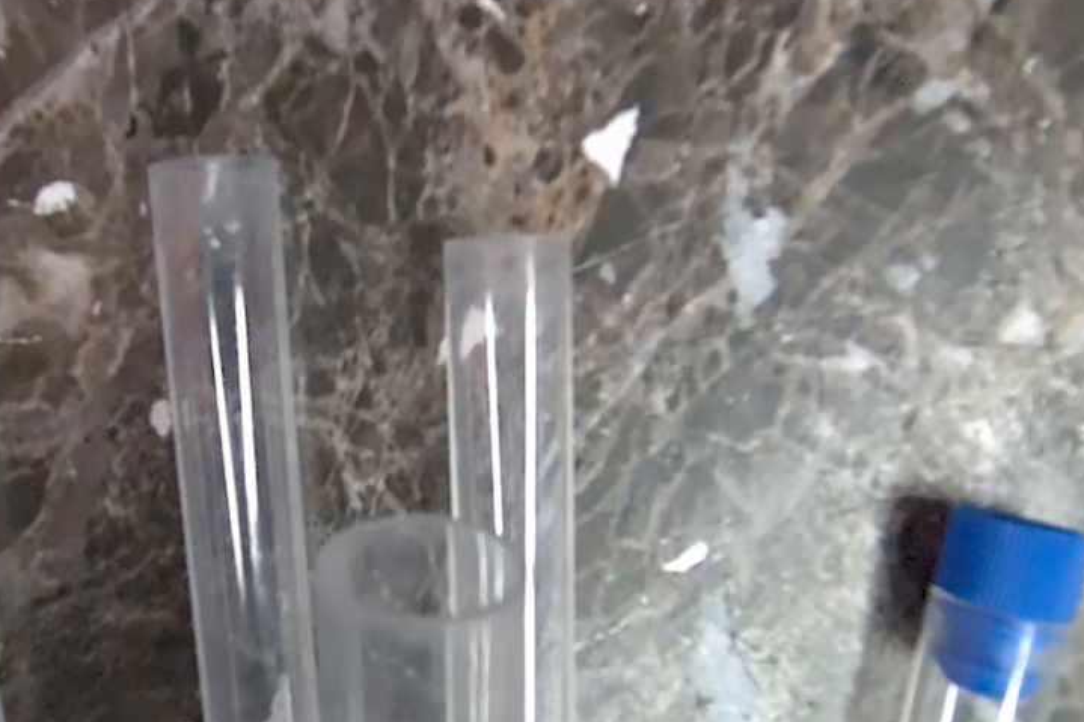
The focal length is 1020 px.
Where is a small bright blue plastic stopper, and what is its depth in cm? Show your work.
Position in the image: (1013, 570)
Edges: (981, 694), (1026, 519)
Size in the image = √((1026 - 981)² + (694 - 519)²) = 181 px
True size ≈ 2.1 cm
Depth = focal length · true size / size in the image = 1020 · 2.1 / 181 = 11.8 cm
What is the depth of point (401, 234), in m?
0.129
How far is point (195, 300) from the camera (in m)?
0.129
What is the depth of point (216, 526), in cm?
13.4
